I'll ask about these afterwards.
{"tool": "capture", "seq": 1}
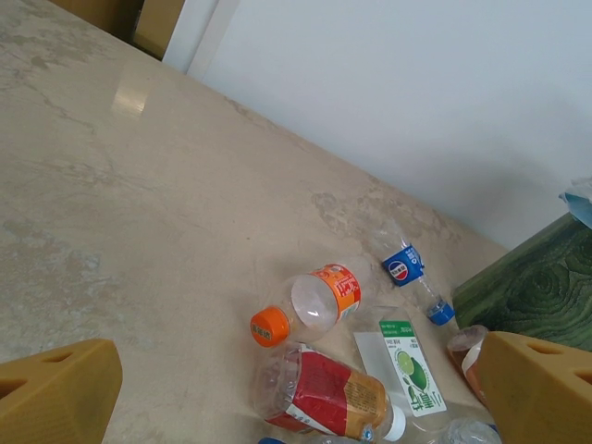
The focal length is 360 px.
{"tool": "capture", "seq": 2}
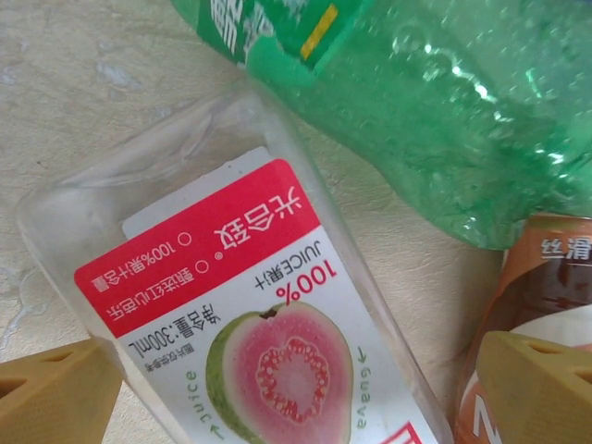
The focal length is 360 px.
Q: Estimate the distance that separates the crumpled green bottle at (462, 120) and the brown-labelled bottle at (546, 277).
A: Best guess: 0.07 m.
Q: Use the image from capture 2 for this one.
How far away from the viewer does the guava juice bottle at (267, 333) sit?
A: 0.08 m.
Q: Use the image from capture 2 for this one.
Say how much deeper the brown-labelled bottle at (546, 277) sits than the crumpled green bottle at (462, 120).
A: 0.03 m.
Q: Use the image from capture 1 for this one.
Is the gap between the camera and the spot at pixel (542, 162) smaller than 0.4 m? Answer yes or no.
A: No
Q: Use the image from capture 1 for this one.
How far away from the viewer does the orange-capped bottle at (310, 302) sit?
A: 0.33 m, roughly.
